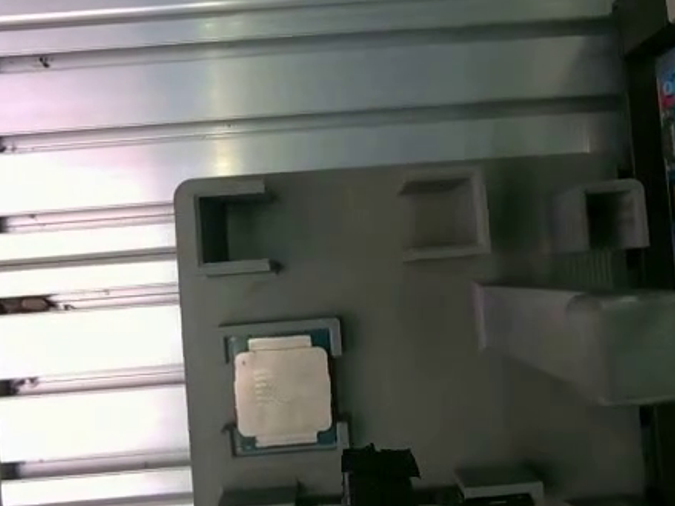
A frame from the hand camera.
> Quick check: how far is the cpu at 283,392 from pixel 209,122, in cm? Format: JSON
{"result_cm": 13.6}
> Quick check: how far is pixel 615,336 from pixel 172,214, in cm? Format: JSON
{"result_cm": 21.3}
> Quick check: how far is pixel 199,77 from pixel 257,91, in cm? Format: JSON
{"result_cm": 3.0}
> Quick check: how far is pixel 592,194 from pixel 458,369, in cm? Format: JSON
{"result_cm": 10.2}
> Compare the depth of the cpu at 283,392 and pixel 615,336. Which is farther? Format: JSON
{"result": "cpu at 283,392"}
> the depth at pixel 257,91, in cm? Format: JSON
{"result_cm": 30.0}
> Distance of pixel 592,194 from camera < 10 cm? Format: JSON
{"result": false}
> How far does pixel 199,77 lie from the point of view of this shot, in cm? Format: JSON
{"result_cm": 30.0}
